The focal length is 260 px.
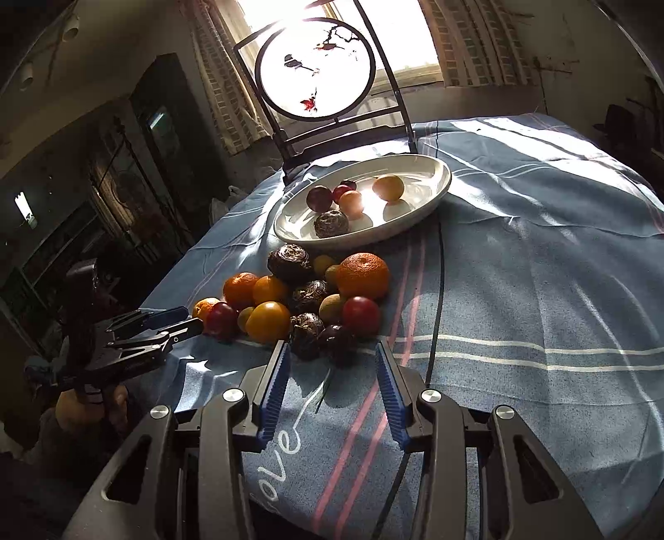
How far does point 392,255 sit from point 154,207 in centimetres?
250.9

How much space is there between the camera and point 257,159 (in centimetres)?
138.3

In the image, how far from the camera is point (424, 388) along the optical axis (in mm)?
84

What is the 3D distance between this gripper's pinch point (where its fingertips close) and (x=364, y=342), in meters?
0.062

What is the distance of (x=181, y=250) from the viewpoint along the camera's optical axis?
7.361 feet

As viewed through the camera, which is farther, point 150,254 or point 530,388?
point 150,254

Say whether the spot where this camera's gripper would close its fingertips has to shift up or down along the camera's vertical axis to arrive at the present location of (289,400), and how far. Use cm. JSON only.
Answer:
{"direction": "down", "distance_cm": 4.4}

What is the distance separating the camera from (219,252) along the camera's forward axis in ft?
1.491

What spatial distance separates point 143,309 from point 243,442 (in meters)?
0.485

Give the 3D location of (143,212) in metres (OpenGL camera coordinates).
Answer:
(-1.939, 0.716, -2.014)

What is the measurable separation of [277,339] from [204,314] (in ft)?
0.355

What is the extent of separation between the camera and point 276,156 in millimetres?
1360

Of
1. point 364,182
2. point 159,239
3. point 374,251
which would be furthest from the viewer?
point 159,239

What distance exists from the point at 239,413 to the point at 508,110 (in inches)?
52.33

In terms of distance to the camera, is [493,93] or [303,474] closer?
[303,474]

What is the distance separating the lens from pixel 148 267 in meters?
2.817

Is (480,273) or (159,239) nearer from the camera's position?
(480,273)

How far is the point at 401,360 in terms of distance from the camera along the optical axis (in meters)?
0.161

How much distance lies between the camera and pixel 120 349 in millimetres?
173

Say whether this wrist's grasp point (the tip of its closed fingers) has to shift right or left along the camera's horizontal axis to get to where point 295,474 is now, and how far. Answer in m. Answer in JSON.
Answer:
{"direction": "left", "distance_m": 0.023}

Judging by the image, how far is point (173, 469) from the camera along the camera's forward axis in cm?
4.7

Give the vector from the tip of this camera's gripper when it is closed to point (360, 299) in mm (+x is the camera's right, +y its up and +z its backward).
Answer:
(19, 25, -59)

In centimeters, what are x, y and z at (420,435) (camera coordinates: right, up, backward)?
(2.5, -4.5, -6.3)

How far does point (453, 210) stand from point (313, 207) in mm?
205

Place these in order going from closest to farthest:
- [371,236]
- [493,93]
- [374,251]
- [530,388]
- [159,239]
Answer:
[530,388]
[371,236]
[374,251]
[493,93]
[159,239]

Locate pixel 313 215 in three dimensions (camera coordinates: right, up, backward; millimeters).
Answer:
(-31, 105, -391)

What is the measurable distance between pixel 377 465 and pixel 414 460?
1.9cm
